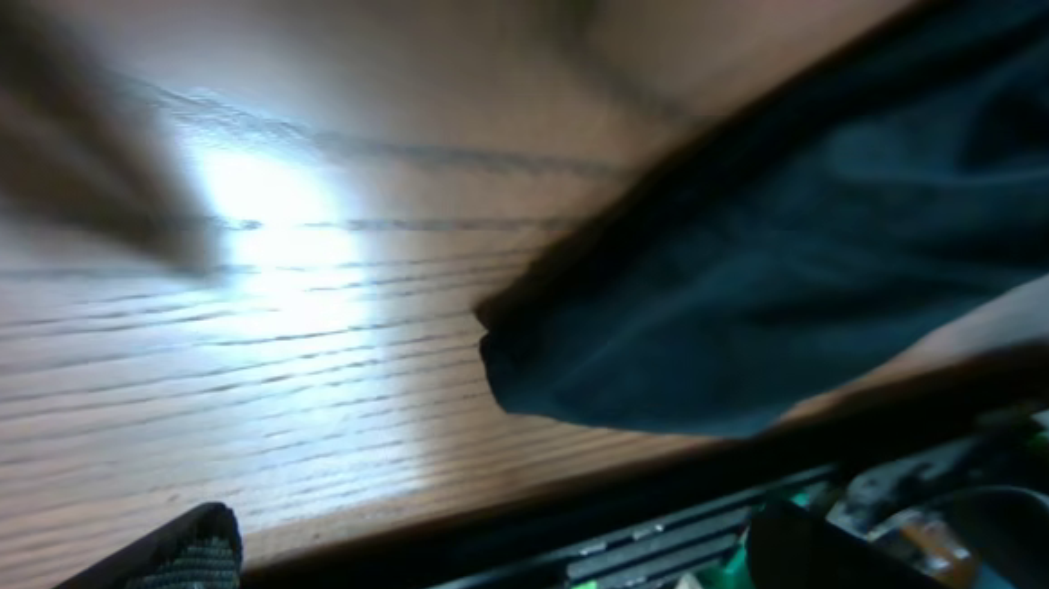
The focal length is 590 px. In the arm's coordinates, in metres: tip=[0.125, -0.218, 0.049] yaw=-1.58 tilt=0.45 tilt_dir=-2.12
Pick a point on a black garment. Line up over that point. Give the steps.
Black garment: pixel (862, 209)
Going straight down, the gripper lands at: (393, 315)
Error right in the picture ≈ 0.139 m
Error up in the picture ≈ 0.006 m
Picture right, in the arm's axes = (cos(yaw), sin(yaw)) = (cos(-1.58), sin(-1.58)) = (-0.009, -1.000)
Picture up, in the arm's axes = (-sin(yaw), cos(yaw)) = (1.000, -0.009)
Move = error right × picture right + error up × picture up = 0.139 × (-0.009, -1.000) + 0.006 × (1.000, -0.009) = (0.005, -0.139) m
Target = tip + move = (0.125, -0.218) + (0.005, -0.139) = (0.130, -0.357) m
Distance to move = √(0.005² + (-0.139)²) = 0.139 m
Lined up already (within 0.02 m)? 0.139 ≥ 0.02, so no
